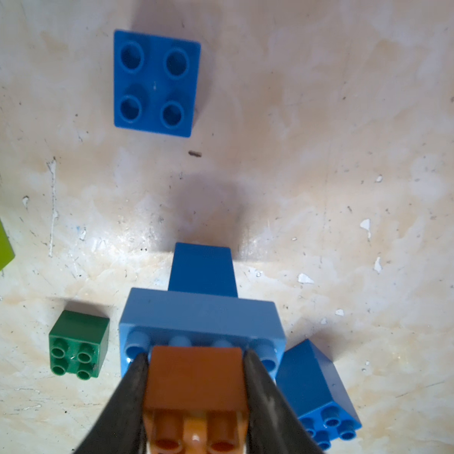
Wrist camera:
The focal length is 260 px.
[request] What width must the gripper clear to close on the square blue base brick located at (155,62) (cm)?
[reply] About 3.1 centimetres, judging by the image.
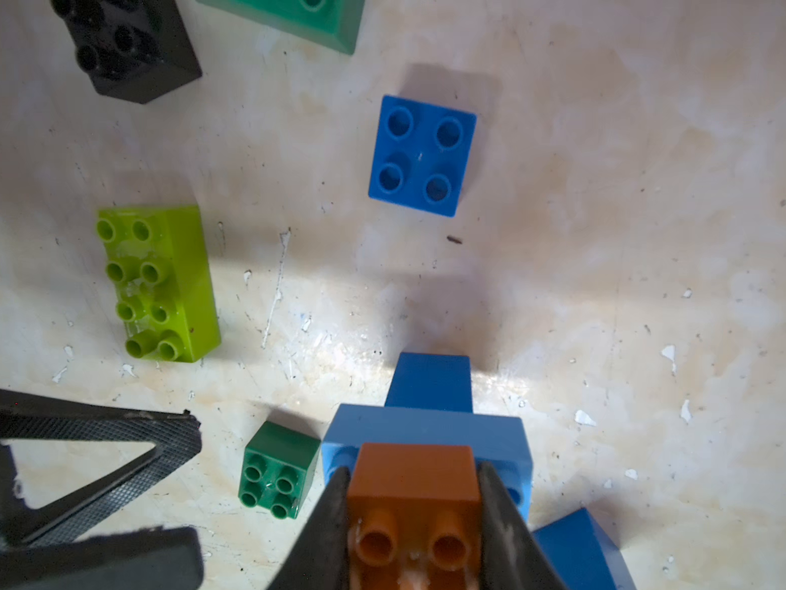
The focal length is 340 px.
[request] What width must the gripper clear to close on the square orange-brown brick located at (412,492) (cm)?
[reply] About 3.0 centimetres, judging by the image.
